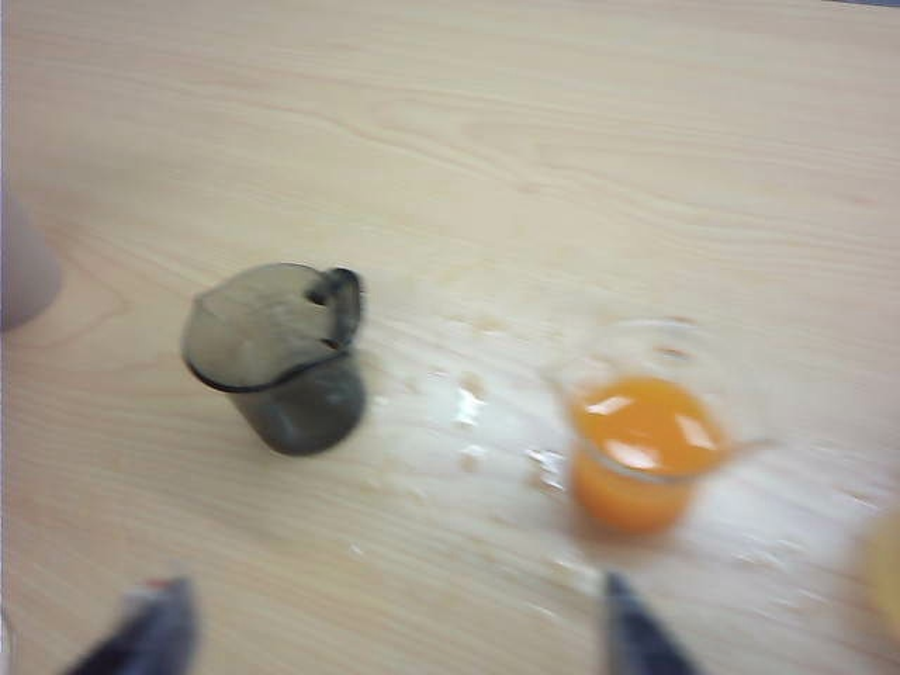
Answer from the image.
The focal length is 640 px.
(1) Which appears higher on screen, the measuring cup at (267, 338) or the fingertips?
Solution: In the picture, the measuring cup at (267, 338) appears higher than the fingertips.
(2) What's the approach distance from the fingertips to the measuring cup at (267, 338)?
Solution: The measuring cup at (267, 338) lies ahead of the gripper tips, along the gripper axis, by 14.7 centimeters.
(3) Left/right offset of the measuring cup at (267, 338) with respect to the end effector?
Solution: The lateral move that lines the hand up with the measuring cup at (267, 338) is 6.8 centimeters to the left.
